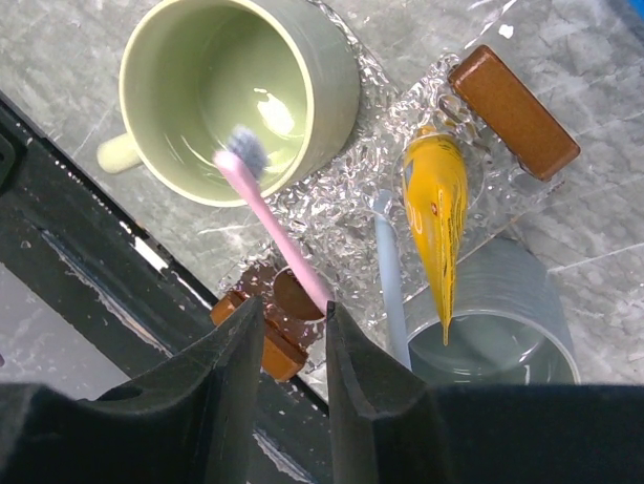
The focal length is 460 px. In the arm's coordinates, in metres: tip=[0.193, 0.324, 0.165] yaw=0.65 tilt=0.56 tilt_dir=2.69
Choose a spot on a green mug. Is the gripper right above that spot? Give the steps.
Green mug: pixel (235, 62)
Where the gripper would land: (369, 192)
Gap right in the image ≈ -0.080 m
Gap up in the image ≈ 0.076 m
Image right, in the arm's axes = (cos(yaw), sin(yaw)) = (cos(0.65), sin(0.65)) = (0.796, 0.605)
Image up, in the arm's axes = (-sin(yaw), cos(yaw)) = (-0.605, 0.796)
Move = gap right × image right + gap up × image up = -0.080 × (0.796, 0.605) + 0.076 × (-0.605, 0.796) = (-0.110, 0.012) m
Goal = tip + move = (0.193, 0.324) + (-0.110, 0.012) = (0.083, 0.336) m
Distance to move = √((-0.110)² + 0.012²) = 0.111 m
Lined up (within 0.02 m)? 0.111 ≥ 0.02, so no
